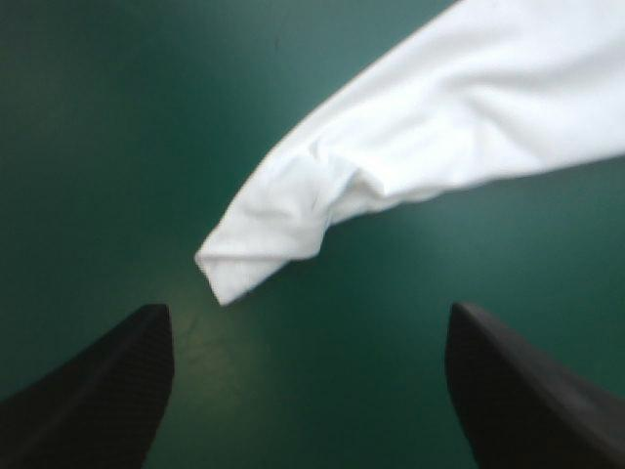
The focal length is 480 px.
The planar move that aligns the end effector with the white cloth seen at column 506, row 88 is 100 mm right and 42 mm up.
Along the tool axis, the white cloth sits beyond the tool tip by 153 mm.
